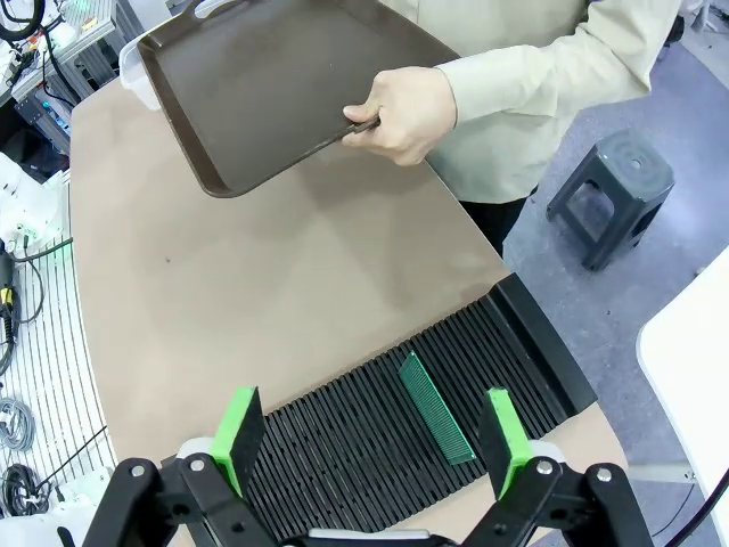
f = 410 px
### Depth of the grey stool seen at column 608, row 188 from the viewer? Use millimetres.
Approx. 1156 millimetres.

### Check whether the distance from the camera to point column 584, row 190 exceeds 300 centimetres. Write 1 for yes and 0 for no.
0

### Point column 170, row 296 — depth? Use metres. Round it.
Approx. 0.55 metres.

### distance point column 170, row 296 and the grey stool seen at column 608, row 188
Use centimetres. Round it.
Approx. 129 centimetres.

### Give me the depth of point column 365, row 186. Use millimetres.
Approx. 580 millimetres.

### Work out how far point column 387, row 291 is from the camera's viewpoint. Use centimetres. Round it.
Approx. 52 centimetres.

